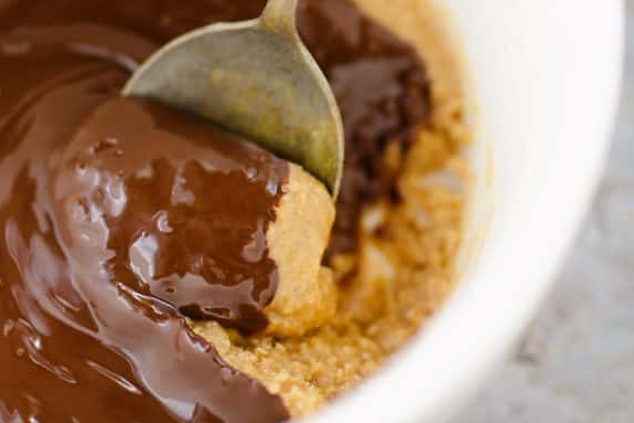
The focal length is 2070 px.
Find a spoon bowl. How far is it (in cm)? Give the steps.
Location: (253, 91)
Edge pixels: (164, 48), (343, 136)
Span in pixels = sqrt((343 - 164)**2 + (136 - 48)**2) = 199 px
Actual span ~ 3.3 cm
Distance from the camera = focal length * actual span / span in pixels = 2070 * 3.3 / 199 = 34.3 cm
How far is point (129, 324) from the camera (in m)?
0.326
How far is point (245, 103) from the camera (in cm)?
34.6
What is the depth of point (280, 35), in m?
0.336
